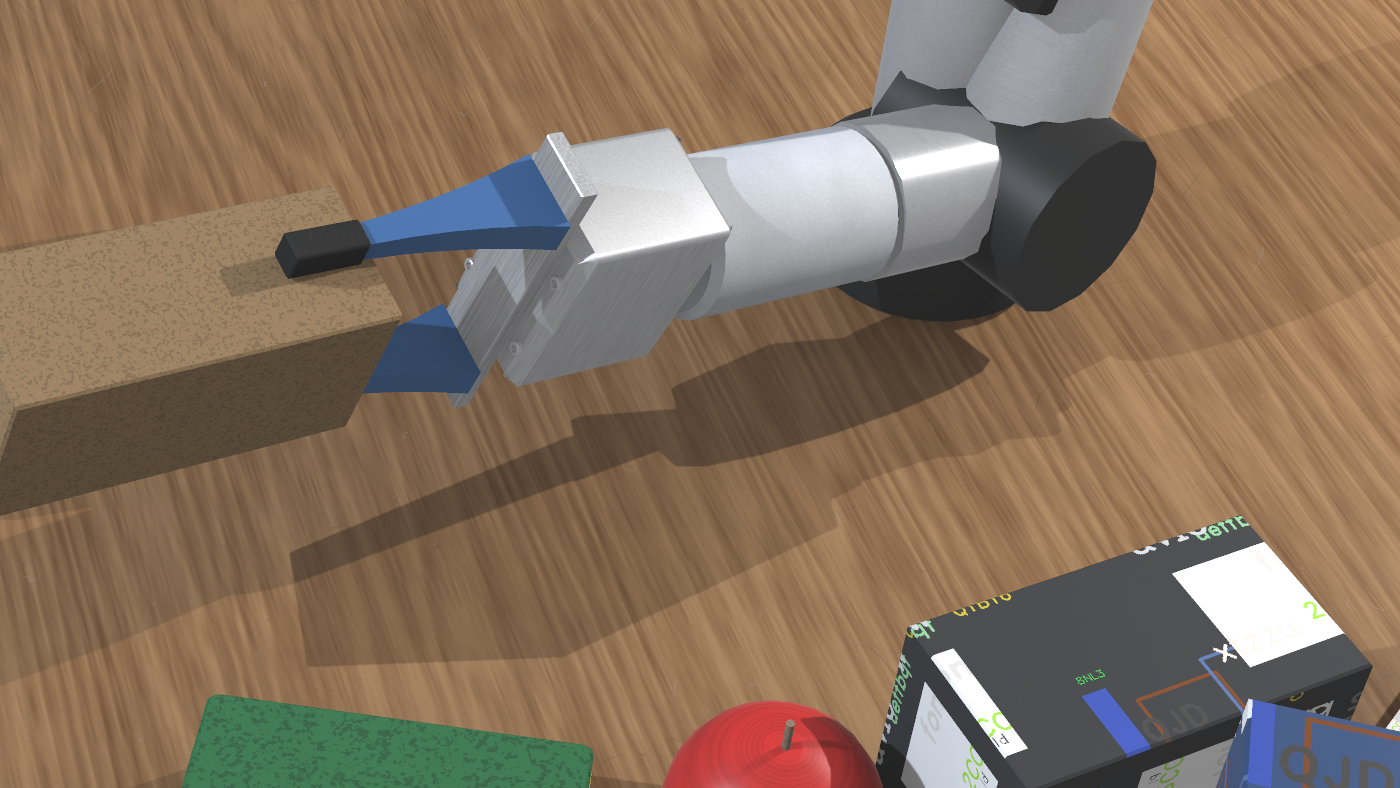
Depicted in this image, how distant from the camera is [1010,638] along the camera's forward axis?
765mm

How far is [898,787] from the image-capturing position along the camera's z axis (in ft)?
2.612

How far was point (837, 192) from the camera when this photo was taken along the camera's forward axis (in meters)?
0.871

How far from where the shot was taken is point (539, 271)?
80.8 centimetres

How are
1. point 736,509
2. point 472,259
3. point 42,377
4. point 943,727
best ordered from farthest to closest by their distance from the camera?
point 736,509 > point 472,259 > point 943,727 > point 42,377

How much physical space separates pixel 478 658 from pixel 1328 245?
385mm

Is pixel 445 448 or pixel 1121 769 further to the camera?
pixel 445 448

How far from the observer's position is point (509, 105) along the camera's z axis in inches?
41.11

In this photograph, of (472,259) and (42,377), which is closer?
(42,377)

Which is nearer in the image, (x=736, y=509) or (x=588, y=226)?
(x=588, y=226)

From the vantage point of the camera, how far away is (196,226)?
0.752m

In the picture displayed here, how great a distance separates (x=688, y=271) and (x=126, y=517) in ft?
0.644

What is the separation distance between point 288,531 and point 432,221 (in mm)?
147

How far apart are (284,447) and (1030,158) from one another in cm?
26.3

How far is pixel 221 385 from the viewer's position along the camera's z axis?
743 millimetres

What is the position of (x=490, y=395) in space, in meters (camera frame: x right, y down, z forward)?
(-0.071, 0.001, 0.927)

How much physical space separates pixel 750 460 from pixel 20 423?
0.936 ft

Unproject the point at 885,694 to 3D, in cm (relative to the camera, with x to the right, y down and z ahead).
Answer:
(5.7, 9.3, 84.8)

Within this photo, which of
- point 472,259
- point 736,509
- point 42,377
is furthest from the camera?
point 736,509

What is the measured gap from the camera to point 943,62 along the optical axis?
0.921 m

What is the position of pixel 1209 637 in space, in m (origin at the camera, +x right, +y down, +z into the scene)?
(0.143, 0.068, 0.773)

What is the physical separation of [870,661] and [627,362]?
0.496 feet

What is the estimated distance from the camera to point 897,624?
0.870 meters
